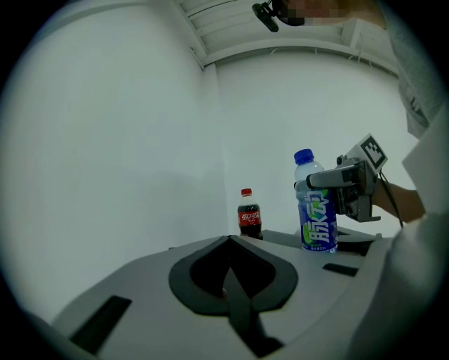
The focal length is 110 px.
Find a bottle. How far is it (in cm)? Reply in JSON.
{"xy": [250, 221], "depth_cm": 24.9}
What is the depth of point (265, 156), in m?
0.580
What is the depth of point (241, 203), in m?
0.277
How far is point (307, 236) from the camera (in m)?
0.160
